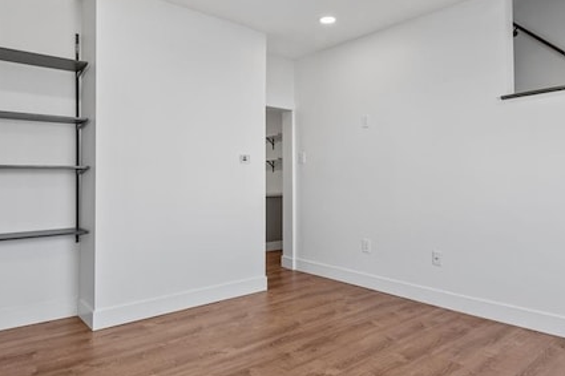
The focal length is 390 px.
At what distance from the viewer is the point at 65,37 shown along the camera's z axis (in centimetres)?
311

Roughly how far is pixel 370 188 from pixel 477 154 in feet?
3.60

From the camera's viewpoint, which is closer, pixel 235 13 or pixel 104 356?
pixel 104 356

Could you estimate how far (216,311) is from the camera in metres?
3.31

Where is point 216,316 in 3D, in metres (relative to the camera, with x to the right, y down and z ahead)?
(-0.54, 1.04, 3.18)

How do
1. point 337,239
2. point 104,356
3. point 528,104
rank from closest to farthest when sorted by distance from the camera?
point 104,356
point 528,104
point 337,239

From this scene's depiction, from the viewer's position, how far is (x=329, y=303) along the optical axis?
3.54 metres

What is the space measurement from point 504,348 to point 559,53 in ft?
8.98

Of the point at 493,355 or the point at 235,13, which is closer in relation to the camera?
the point at 493,355

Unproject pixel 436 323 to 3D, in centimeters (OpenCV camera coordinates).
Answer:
(119, 105, 308)

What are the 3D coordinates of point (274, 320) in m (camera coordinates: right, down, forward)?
(-0.06, 1.04, 3.10)

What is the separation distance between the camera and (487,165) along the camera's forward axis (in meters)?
3.24

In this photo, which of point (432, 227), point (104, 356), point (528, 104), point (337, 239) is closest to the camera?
point (104, 356)

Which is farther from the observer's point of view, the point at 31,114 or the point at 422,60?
the point at 422,60

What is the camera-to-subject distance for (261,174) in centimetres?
391

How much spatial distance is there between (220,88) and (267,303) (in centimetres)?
200

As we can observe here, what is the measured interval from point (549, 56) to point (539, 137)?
130 cm

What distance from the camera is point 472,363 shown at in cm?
241

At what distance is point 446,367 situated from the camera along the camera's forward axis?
2355mm

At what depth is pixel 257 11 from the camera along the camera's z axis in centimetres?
346

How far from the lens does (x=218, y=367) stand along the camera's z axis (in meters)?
2.33

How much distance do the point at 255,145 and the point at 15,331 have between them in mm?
2466

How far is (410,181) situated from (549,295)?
4.57 ft
